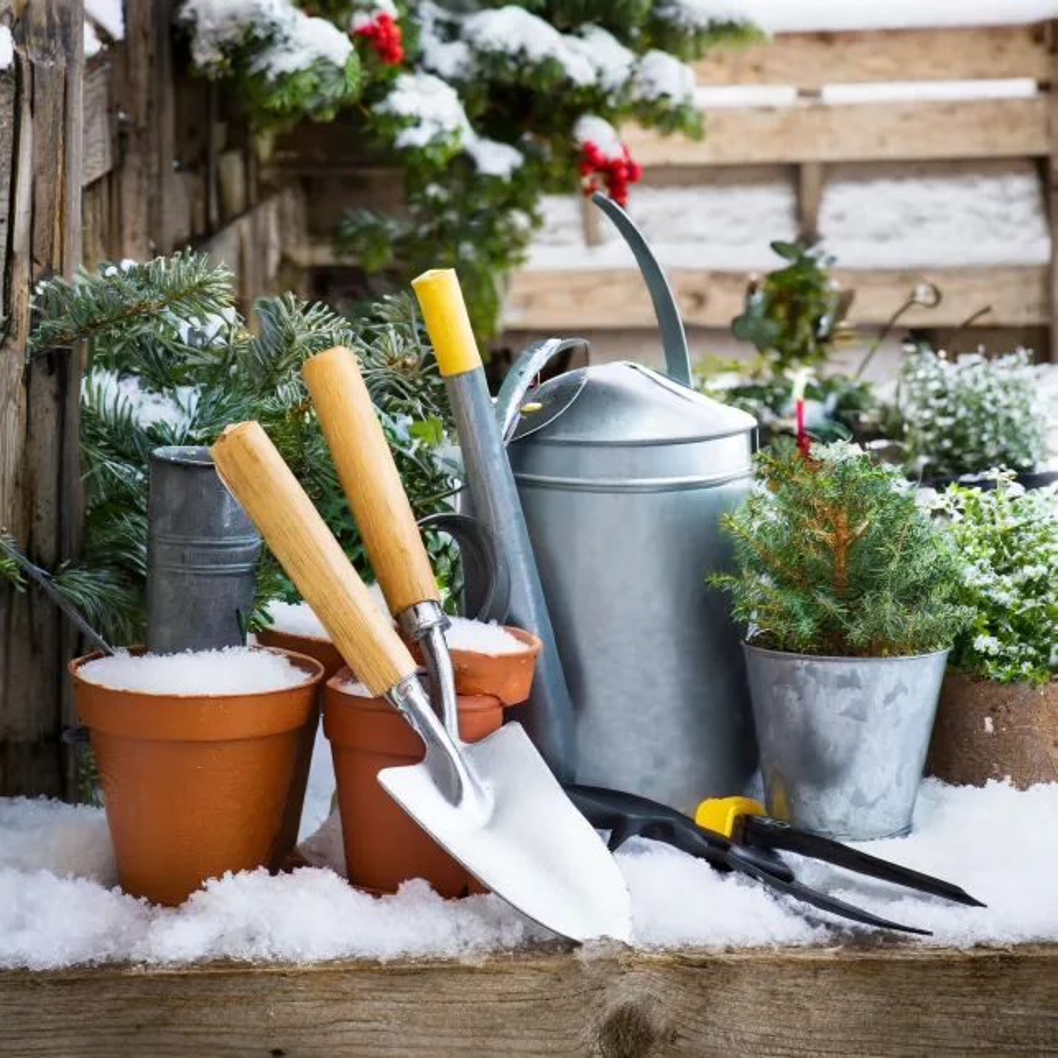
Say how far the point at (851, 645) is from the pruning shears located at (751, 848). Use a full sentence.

The distance of the point at (851, 645) from the pruning shears located at (751, 848) is about 4.9 inches.

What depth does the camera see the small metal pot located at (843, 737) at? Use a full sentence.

Along the camera's viewing axis, the small metal pot located at (843, 737) is 39.9 inches out.

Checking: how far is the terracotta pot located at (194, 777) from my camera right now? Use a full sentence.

In camera coordinates, the terracotta pot located at (194, 777) has a depth of 36.6 inches.

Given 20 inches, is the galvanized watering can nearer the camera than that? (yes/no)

No.

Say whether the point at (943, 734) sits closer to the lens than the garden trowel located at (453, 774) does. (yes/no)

No.

